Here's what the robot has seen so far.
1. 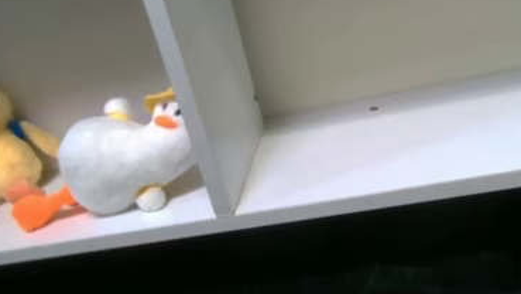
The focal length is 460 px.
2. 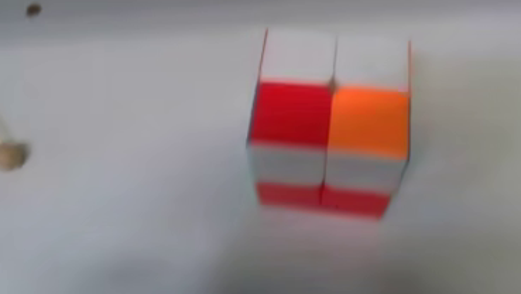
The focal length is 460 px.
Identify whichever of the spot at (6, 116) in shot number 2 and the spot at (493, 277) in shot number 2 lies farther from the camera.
The spot at (6, 116) in shot number 2.
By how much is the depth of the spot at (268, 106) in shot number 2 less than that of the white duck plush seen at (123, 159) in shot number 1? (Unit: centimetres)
18.4 centimetres.
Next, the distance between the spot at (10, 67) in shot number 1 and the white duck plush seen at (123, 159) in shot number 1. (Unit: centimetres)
20.0 centimetres.
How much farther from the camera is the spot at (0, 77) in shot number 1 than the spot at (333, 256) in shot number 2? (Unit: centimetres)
28.1 centimetres.
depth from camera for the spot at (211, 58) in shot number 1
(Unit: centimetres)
34.1 centimetres.
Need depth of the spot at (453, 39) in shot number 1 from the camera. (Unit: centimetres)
46.0 centimetres.
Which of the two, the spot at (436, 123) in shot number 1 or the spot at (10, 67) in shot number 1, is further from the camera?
The spot at (10, 67) in shot number 1.
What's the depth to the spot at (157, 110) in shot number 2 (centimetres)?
22.9 centimetres.
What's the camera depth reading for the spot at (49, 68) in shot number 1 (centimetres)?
46.1 centimetres.
